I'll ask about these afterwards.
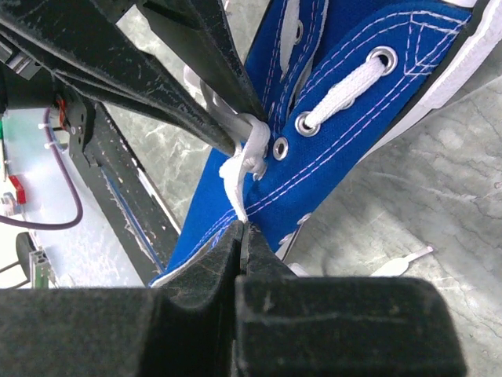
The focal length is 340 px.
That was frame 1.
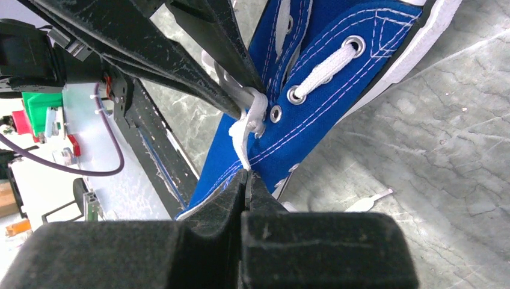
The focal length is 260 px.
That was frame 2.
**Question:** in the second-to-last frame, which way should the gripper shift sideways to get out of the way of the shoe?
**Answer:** left

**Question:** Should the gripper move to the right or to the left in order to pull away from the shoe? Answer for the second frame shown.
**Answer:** left

